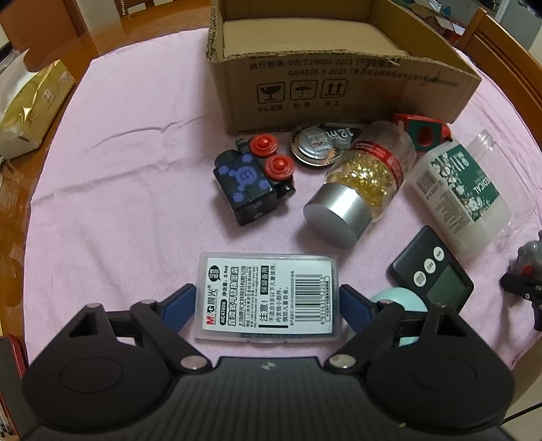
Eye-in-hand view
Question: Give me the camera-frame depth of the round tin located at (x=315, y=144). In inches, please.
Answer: 7.2in

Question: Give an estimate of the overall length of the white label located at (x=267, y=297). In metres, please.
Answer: 0.074m

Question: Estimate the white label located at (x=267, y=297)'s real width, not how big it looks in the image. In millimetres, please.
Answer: 44mm

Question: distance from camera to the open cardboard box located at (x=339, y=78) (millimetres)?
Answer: 154mm

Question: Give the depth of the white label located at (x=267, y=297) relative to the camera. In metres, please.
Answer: 0.139m

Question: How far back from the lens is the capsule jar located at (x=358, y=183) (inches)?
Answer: 5.4in

